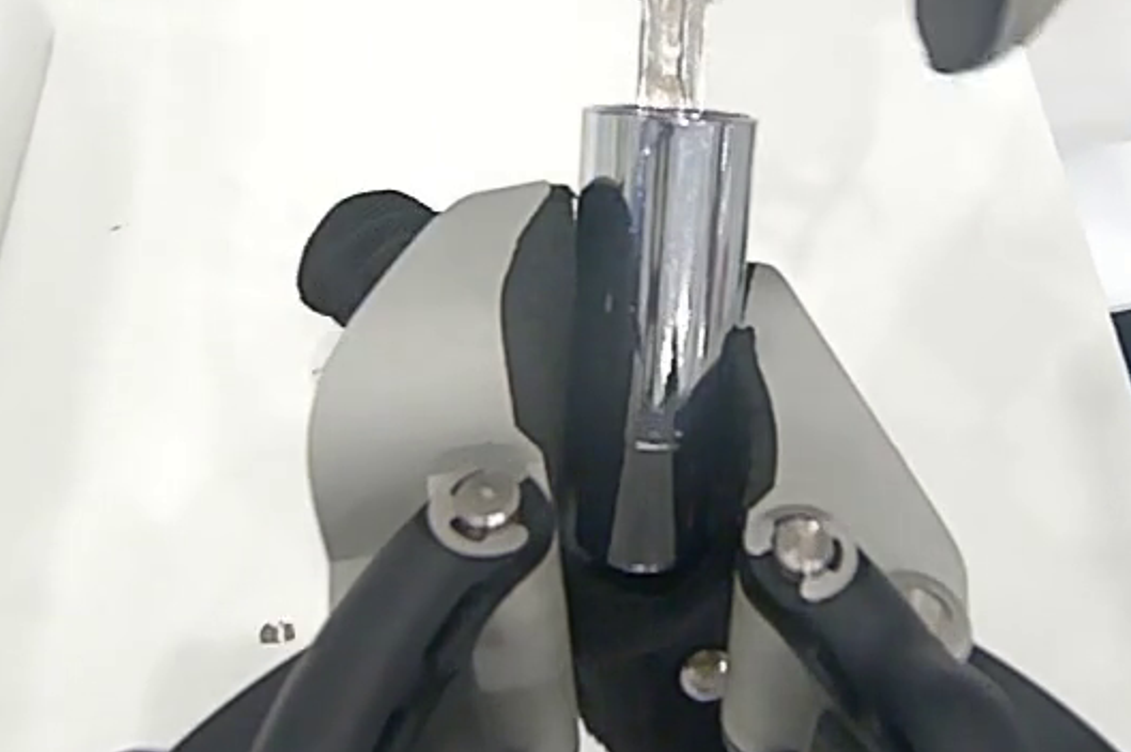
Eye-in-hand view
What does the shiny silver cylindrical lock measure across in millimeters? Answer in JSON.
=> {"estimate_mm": 16}
